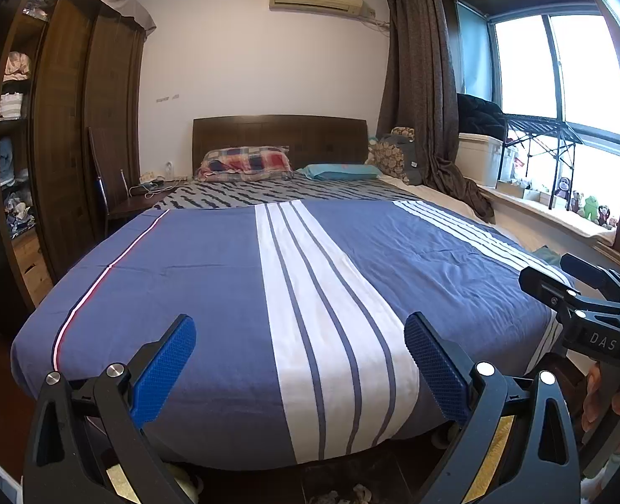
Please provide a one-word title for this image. Bedroom
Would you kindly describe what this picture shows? The picture shows a bedroom with a large bed beneath a blue and white striped cover, dark wooden furniture to the left, a window to the right, and gripper jaws in the foreground.
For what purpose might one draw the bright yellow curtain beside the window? The curtain beside the window is brown rather than bright yellow, and it might be drawn to block the light.
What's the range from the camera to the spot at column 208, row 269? about 52.6 cm
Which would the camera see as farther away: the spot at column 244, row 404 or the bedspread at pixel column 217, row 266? the bedspread at pixel column 217, row 266
